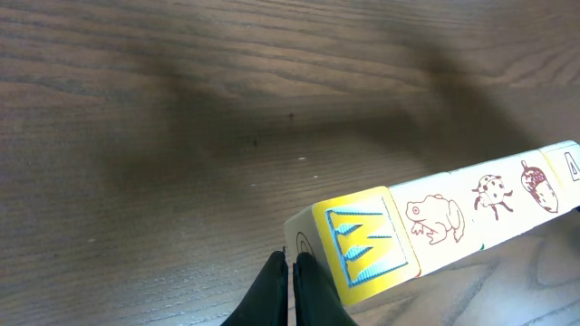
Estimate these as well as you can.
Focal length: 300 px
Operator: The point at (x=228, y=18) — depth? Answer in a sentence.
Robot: The scene depth at the point at (x=228, y=18) is 232 millimetres.
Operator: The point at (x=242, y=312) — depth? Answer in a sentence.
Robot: The scene depth at the point at (x=242, y=312) is 59 millimetres.
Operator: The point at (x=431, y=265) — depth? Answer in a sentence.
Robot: The scene depth at the point at (x=431, y=265) is 93 millimetres.
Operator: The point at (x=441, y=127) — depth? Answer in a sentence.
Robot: The scene depth at the point at (x=441, y=127) is 300 millimetres.
